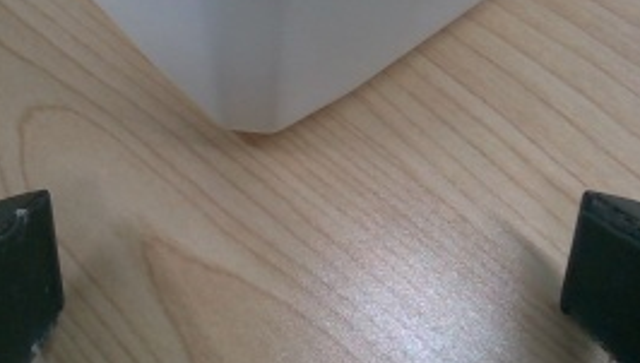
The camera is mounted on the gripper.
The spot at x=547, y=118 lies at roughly 121 mm from the camera.
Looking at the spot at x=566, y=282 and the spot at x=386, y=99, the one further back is the spot at x=386, y=99.
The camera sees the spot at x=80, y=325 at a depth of 92 mm.
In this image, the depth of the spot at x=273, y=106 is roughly 91 mm.
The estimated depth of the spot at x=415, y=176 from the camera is 111 mm.
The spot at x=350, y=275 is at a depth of 101 mm.
